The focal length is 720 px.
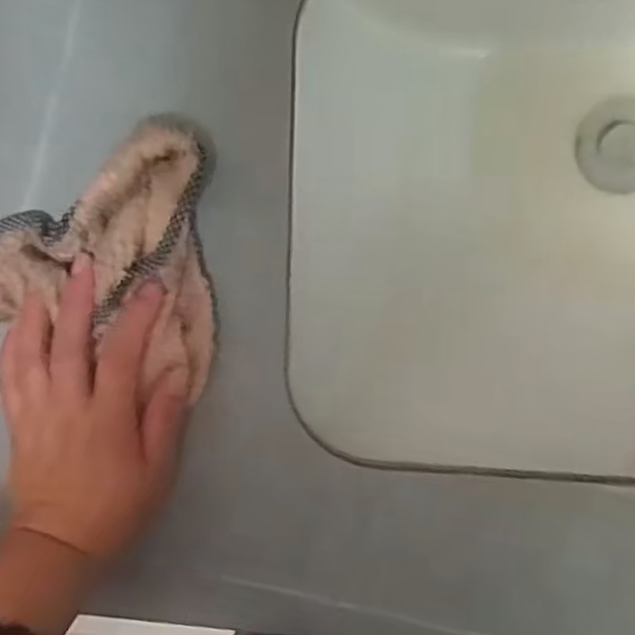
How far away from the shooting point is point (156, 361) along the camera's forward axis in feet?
1.246

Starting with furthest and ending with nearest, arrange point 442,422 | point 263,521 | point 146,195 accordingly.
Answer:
1. point 442,422
2. point 263,521
3. point 146,195

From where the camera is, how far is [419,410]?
45.5 centimetres

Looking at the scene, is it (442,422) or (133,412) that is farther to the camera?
(442,422)

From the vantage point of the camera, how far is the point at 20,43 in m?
0.380

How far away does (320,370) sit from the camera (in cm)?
41.8

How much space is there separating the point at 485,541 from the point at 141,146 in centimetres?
28.1

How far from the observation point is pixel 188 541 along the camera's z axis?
39.5 cm

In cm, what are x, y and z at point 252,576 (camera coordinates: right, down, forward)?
(-3.8, 14.4, 40.5)

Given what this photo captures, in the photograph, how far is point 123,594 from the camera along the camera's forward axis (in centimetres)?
38.1

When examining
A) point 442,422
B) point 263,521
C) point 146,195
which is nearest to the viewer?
point 146,195

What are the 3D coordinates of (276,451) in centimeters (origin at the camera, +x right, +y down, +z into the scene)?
(-2.5, 7.5, 40.6)

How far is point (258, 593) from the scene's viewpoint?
1.335ft

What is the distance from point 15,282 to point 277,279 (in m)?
0.145

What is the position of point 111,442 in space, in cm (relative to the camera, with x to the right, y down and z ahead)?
(-11.0, 6.6, 37.5)

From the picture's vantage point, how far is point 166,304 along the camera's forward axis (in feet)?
1.254

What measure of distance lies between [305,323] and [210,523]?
12.2 centimetres

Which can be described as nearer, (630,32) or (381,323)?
(381,323)

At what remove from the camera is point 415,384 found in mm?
455

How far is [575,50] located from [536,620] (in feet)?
1.194

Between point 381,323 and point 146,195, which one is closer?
point 146,195

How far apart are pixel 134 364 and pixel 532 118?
0.319 meters

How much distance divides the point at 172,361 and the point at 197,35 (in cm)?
18.3
